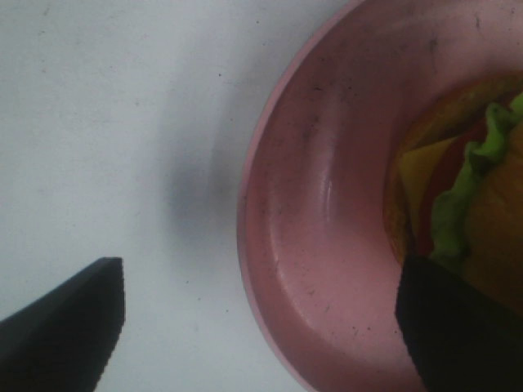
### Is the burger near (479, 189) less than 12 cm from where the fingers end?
Yep

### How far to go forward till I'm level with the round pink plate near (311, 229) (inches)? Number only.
2.5

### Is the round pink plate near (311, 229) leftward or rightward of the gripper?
right

